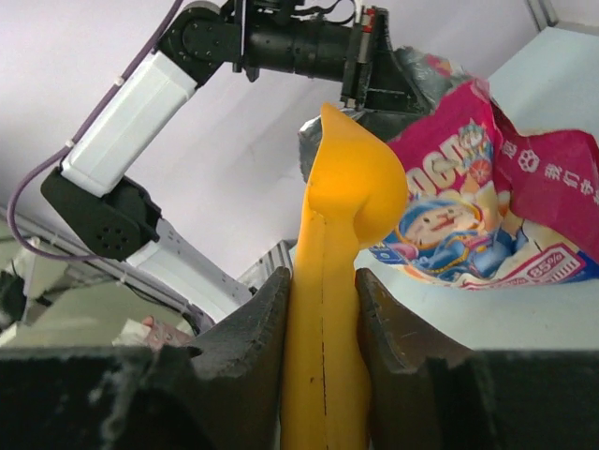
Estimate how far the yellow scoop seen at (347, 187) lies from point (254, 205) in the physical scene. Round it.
about 76 cm
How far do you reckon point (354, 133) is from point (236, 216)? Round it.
about 75 cm
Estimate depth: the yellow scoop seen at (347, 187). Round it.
about 17 cm
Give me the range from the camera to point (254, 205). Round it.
about 91 cm
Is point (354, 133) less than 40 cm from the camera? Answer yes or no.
yes
